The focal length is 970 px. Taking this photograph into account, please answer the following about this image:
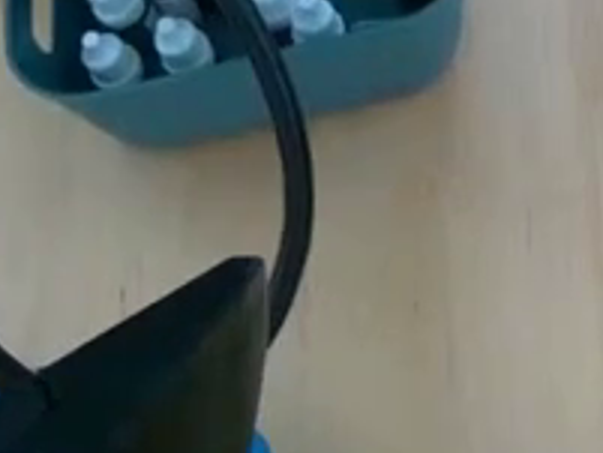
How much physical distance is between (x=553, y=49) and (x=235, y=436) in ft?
0.91

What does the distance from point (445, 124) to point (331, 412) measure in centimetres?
10.6

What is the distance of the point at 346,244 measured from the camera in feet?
1.09

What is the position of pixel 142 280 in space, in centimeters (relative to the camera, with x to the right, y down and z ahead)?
(-5.4, 1.8, 34.8)

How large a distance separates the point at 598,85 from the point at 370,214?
0.303ft

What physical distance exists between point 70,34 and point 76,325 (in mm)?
103

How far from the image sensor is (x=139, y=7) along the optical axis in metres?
0.35

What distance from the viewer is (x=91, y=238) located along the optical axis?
0.36 m

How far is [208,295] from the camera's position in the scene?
0.10 m

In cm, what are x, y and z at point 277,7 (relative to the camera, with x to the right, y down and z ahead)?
(-0.8, -7.5, 32.7)

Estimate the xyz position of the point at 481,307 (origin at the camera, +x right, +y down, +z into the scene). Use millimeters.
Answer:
(59, 26, 315)

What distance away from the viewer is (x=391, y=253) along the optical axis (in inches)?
12.95

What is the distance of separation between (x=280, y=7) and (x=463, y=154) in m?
0.08

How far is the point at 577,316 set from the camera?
1.004 ft

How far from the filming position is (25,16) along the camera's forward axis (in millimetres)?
336

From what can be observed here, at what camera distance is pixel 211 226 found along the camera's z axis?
34.9cm

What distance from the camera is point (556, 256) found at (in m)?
0.31

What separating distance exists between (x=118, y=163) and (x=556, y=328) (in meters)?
0.17
